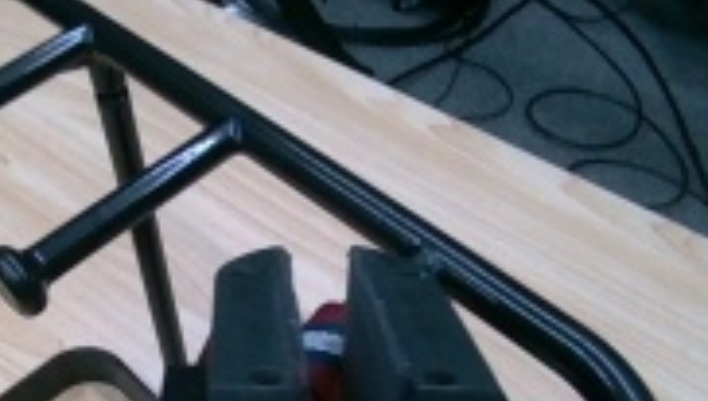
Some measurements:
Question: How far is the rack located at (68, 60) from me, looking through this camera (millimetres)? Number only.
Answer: 171

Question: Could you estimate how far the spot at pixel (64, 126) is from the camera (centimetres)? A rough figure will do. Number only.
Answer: 45

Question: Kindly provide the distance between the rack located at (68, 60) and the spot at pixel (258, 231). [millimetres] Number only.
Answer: 234

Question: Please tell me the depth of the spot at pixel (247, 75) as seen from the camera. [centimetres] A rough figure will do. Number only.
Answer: 49

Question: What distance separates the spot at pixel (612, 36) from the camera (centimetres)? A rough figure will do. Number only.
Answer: 173

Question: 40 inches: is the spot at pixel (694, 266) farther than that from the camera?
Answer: nope

